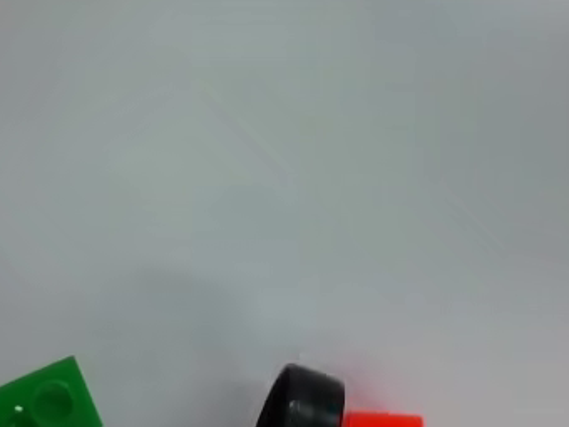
Please verify whether the lens is less than 30 centimeters from the black handle near x=293, y=419.
Yes
Please verify whether the lens is less than 10 centimeters from pixel x=2, y=25.
No
Please verify whether the lens is less than 9 centimeters from pixel x=106, y=265.
No
Please verify whether the lens is less than 20 centimeters from pixel x=474, y=14.
No
